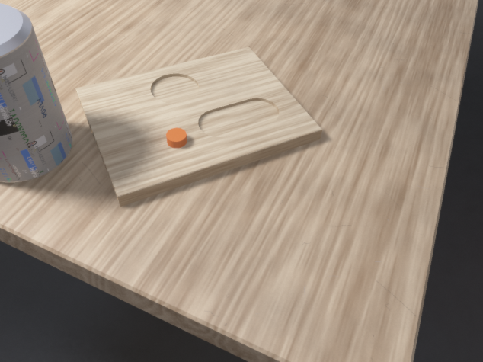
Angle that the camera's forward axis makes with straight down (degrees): 41 degrees
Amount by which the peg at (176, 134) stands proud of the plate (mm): 7 millimeters
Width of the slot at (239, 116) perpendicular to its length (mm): 37 millimeters
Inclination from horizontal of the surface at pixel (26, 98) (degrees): 90 degrees
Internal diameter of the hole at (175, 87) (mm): 45 millimeters
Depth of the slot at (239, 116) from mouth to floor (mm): 3 millimeters
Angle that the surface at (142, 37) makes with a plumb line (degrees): 90 degrees
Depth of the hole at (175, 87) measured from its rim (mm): 3 millimeters
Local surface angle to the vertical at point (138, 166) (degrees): 90 degrees
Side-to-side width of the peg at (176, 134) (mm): 16 millimeters
